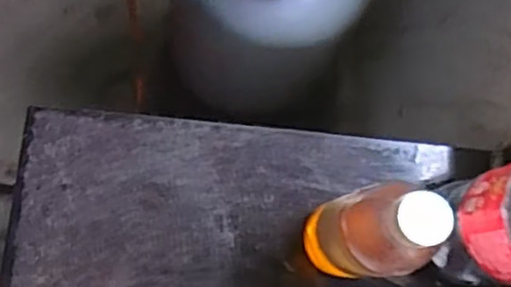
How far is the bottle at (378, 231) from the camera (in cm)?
59.0
